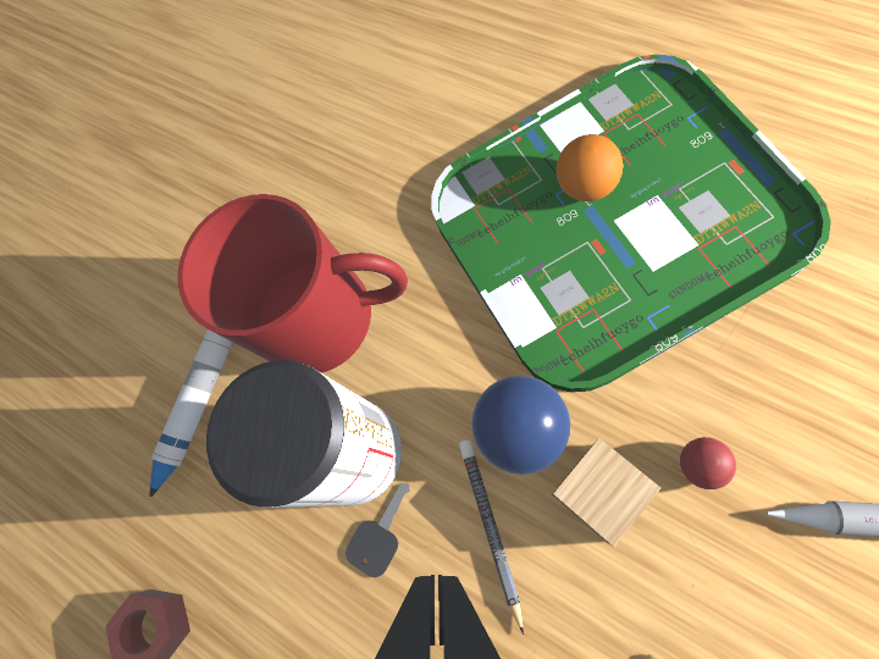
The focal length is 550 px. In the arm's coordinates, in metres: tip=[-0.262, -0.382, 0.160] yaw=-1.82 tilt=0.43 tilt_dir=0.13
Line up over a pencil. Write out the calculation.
Pencil: pixel (491, 531)
Going straight down, the gripper lands at: (489, 538)
Error right in the image ≈ 0.001 m
Error up in the image ≈ 0.003 m
Image right, in the arm's axes = (cos(yaw), sin(yaw)) = (cos(-1.82), sin(-1.82)) = (-0.247, -0.969)
Image up, in the arm's axes = (-sin(yaw), cos(yaw)) = (0.969, -0.247)
Move = error right × image right + error up × image up = 0.001 × (-0.247, -0.969) + 0.003 × (0.969, -0.247) = (0.003, -0.002) m
Target = tip + move = (-0.262, -0.382) + (0.003, -0.002) = (-0.259, -0.384) m
Length of the move = √(0.003² + (-0.002)²) = 0.004 m
Already lined up (within 0.02 m)? 0.004 < 0.02, so yes
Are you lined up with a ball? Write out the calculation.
Ball: pixel (520, 425)
Going straight down, the gripper lands at: (489, 538)
Error right in the image ≈ 0.023 m
Error up in the image ≈ 0.060 m
Image right, in the arm's axes = (cos(yaw), sin(yaw)) = (cos(-1.82), sin(-1.82)) = (-0.247, -0.969)
Image up, in the arm's axes = (-sin(yaw), cos(yaw)) = (0.969, -0.247)
Move = error right × image right + error up × image up = 0.023 × (-0.247, -0.969) + 0.060 × (0.969, -0.247) = (0.052, -0.037) m
Target = tip + move = (-0.262, -0.382) + (0.052, -0.037) = (-0.210, -0.419) m
Length of the move = √(0.052² + (-0.037)²) = 0.064 m
Lined up (within 0.02 m)? 0.064 ≥ 0.02, so no
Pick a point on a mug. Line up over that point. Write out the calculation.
Mug: pixel (270, 273)
Going straight down, the gripper lands at: (489, 538)
Error right in the image ≈ -0.147 m
Error up in the image ≈ 0.177 m
Image right, in the arm's axes = (cos(yaw), sin(yaw)) = (cos(-1.82), sin(-1.82)) = (-0.247, -0.969)
Image up, in the arm's axes = (-sin(yaw), cos(yaw)) = (0.969, -0.247)
Move = error right × image right + error up × image up = -0.147 × (-0.247, -0.969) + 0.177 × (0.969, -0.247) = (0.208, 0.099) m
Target = tip + move = (-0.262, -0.382) + (0.208, 0.099) = (-0.054, -0.283) m
Length of the move = √(0.208² + 0.099²) = 0.230 m
Already lined up (within 0.02 m)? 0.230 ≥ 0.02, so no
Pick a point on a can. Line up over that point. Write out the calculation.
Can: pixel (299, 439)
Going straight down, the gripper lands at: (489, 538)
Error right in the image ≈ -0.072 m
Error up in the image ≈ 0.048 m
Image right, in the arm's axes = (cos(yaw), sin(yaw)) = (cos(-1.82), sin(-1.82)) = (-0.247, -0.969)
Image up, in the arm's axes = (-sin(yaw), cos(yaw)) = (0.969, -0.247)
Move = error right × image right + error up × image up = -0.072 × (-0.247, -0.969) + 0.048 × (0.969, -0.247) = (0.064, 0.058) m
Target = tip + move = (-0.262, -0.382) + (0.064, 0.058) = (-0.198, -0.324) m
Length of the move = √(0.064² + 0.058²) = 0.086 m
Already lined up (within 0.02 m)? 0.086 ≥ 0.02, so no
